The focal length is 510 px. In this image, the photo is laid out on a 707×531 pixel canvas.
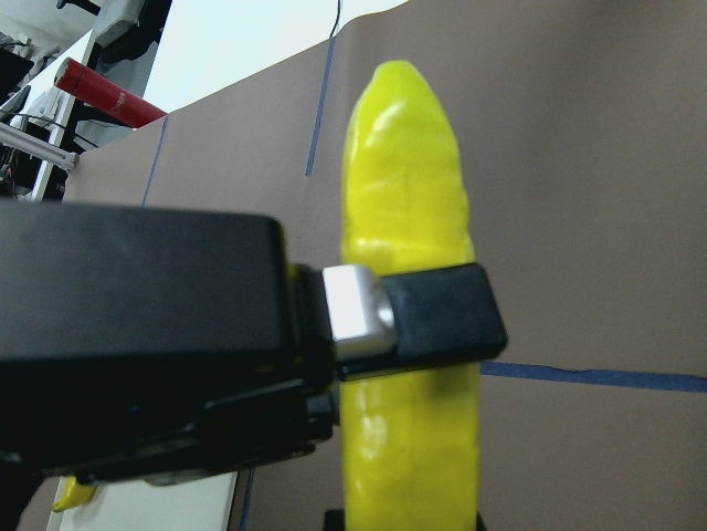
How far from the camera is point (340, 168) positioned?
1.832 ft

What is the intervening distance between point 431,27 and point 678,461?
17.60 inches

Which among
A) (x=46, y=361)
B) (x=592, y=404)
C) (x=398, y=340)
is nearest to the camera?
(x=46, y=361)

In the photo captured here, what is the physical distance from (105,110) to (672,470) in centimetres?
111.3

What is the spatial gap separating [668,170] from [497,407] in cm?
20.0

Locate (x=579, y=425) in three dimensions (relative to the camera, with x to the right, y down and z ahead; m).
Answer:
(0.146, 0.105, 0.331)

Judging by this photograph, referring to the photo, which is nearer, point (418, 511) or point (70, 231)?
point (70, 231)

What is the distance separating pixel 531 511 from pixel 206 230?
0.33m

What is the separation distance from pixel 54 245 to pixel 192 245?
19 mm

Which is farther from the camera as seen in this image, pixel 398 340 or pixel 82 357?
pixel 398 340

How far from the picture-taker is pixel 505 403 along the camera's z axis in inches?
14.41

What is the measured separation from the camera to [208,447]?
0.398 feet

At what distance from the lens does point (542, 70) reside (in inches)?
16.93

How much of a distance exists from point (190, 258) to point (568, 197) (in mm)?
357

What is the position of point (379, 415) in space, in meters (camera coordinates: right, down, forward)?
(0.005, 0.030, 0.102)

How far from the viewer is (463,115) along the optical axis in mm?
471

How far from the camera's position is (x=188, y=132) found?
82.7 cm

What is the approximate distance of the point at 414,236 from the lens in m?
0.10

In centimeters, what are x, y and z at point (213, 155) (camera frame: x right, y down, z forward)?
(-20.7, -15.9, 75.1)

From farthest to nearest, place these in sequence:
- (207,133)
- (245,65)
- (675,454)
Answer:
1. (245,65)
2. (207,133)
3. (675,454)

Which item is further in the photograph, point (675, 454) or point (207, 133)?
point (207, 133)

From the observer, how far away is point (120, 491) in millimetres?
631

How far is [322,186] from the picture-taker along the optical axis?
0.57m
